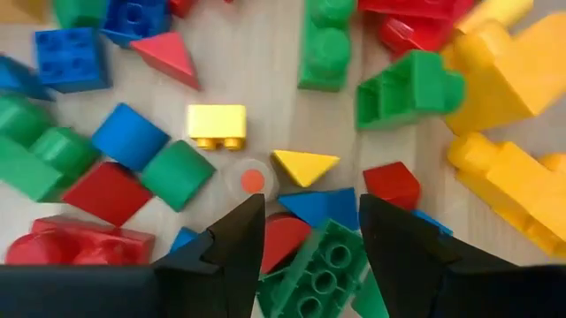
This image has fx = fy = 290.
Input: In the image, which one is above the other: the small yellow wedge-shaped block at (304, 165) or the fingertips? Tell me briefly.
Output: The small yellow wedge-shaped block at (304, 165) appears above the fingertips in the image.
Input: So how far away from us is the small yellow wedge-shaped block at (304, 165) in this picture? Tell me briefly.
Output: Somewhere near 0.172 m.
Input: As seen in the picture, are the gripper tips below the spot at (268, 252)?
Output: No.
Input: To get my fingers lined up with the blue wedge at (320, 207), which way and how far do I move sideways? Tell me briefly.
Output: Estimate: 0.011 m right.
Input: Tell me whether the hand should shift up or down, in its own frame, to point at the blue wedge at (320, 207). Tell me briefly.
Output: Move down.
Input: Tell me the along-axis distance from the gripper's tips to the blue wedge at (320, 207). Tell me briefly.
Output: I'd say 0.057 m.
